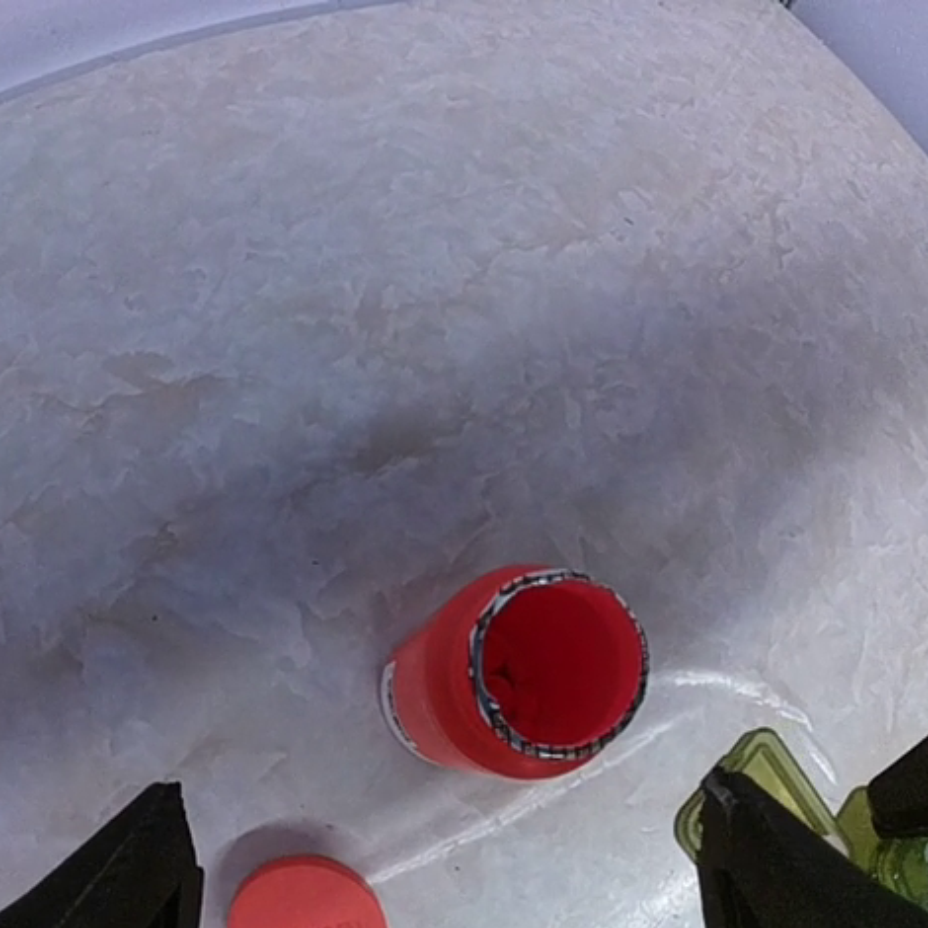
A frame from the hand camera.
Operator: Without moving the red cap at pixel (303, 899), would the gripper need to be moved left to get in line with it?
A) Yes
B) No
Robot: A
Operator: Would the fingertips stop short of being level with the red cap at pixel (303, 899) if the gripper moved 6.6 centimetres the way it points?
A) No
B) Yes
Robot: A
